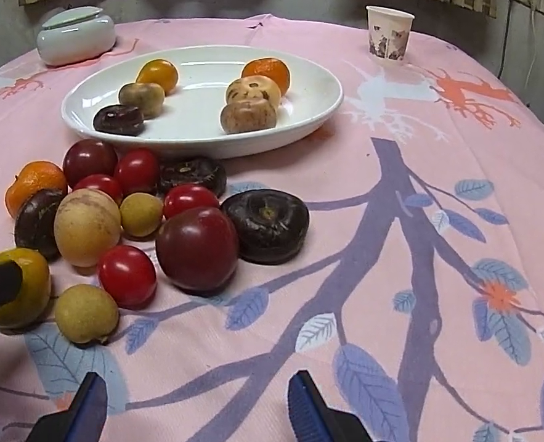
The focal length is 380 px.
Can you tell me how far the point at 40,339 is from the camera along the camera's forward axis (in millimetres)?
149

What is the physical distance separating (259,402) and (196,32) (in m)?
0.642

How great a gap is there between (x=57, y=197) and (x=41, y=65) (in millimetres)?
539

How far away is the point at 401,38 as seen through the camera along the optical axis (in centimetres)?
49.5

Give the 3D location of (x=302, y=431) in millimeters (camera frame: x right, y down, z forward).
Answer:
(11, 62, 101)

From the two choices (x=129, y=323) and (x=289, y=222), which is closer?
(x=129, y=323)

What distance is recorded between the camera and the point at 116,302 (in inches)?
6.42

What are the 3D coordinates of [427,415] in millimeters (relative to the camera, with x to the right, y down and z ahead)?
(70, 77, 136)

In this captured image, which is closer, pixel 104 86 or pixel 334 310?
pixel 334 310

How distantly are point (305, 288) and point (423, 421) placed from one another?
8.8 cm

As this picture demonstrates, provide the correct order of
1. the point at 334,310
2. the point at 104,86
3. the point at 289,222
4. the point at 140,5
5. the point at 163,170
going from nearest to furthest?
the point at 334,310, the point at 289,222, the point at 163,170, the point at 104,86, the point at 140,5

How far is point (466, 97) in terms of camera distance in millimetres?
420

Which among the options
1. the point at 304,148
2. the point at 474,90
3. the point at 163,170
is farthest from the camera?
the point at 474,90

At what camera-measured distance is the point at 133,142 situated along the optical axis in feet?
0.769

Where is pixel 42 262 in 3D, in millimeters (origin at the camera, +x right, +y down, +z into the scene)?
(-109, 17, 157)

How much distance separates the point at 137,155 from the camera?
0.771 feet

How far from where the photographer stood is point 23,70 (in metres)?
0.526

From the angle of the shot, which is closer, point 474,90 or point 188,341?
point 188,341

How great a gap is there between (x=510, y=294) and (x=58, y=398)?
247 millimetres

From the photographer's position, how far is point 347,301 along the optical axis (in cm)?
18.4

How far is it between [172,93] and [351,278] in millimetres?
279

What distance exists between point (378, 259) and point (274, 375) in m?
0.095

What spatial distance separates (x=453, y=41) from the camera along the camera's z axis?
104.8 centimetres
